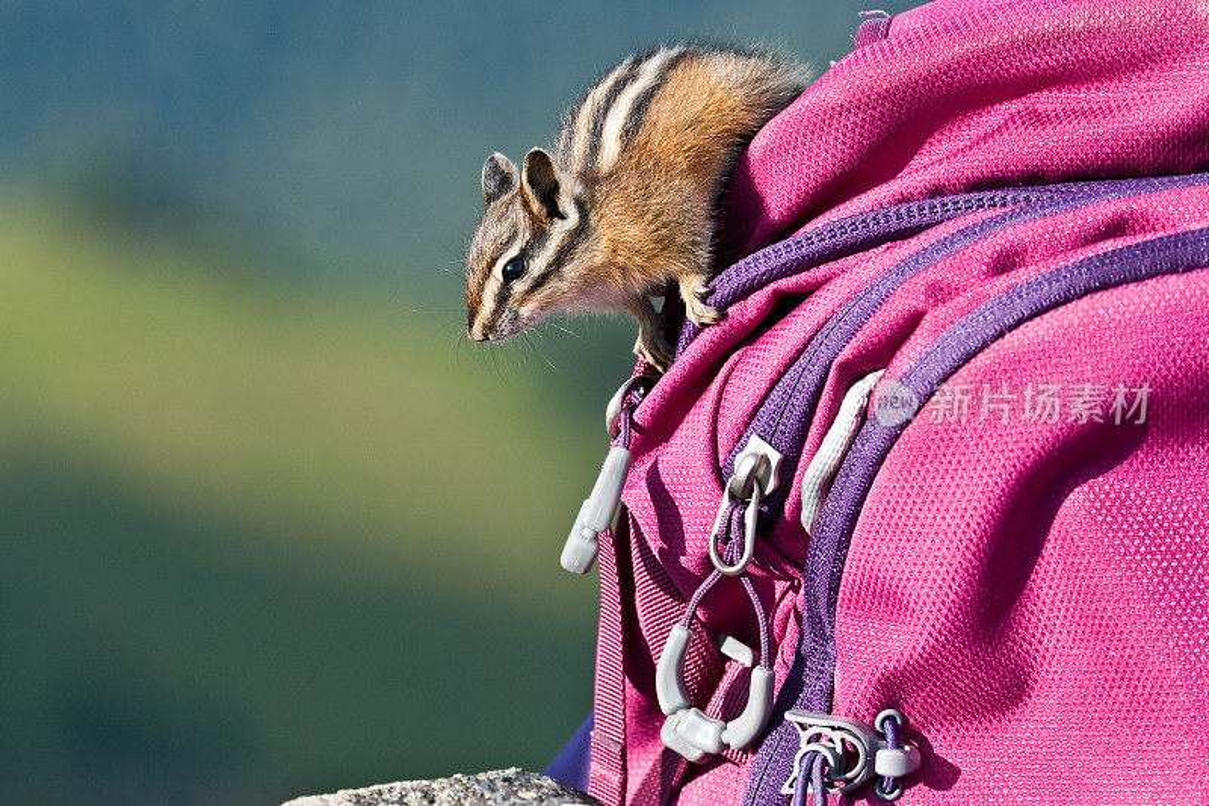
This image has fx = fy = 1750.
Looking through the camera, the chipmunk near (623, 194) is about 493 mm away.
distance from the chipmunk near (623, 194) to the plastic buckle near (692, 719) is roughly 147 mm
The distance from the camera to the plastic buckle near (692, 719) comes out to 450 mm.
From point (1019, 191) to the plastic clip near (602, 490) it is 130 mm.
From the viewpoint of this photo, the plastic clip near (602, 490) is 455 mm away.
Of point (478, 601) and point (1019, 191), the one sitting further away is point (478, 601).
